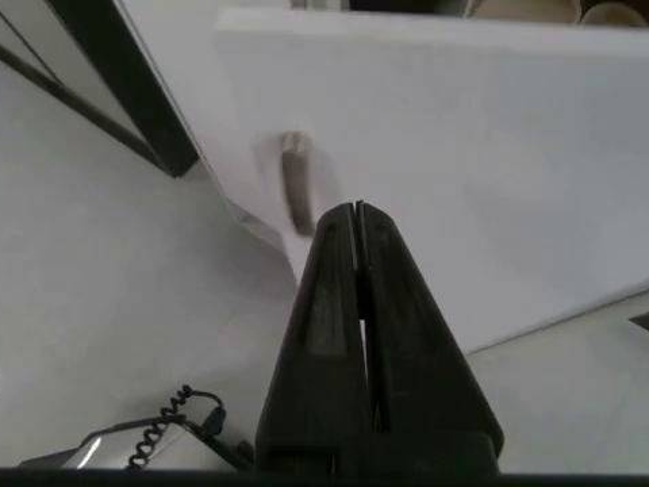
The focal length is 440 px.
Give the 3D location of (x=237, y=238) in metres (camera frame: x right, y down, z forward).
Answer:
(-0.205, -0.011, 1.042)

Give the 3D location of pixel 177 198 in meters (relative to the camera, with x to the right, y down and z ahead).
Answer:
(-0.360, -0.111, 1.083)

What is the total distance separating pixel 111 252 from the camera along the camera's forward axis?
3.474 feet

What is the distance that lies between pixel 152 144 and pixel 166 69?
396 mm

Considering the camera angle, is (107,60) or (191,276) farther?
(191,276)

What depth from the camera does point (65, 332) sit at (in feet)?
3.329

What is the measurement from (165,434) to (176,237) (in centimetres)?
43.5

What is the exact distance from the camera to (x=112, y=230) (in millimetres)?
1074

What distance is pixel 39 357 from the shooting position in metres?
1.001

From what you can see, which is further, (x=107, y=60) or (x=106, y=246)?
(x=106, y=246)

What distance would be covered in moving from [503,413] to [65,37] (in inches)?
41.24

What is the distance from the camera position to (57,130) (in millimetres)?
1174

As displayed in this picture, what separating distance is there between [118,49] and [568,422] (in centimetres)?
108.9

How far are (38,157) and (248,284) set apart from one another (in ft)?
2.221

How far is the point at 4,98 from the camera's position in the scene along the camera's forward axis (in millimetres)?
1222

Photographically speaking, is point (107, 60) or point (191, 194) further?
point (191, 194)

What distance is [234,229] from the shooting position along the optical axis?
1048mm

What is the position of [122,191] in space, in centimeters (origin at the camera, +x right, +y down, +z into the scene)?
(-50.6, -13.0, 110.3)

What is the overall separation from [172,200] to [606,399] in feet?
3.426

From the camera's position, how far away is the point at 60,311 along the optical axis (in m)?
1.030

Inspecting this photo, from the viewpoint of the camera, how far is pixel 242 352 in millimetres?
974
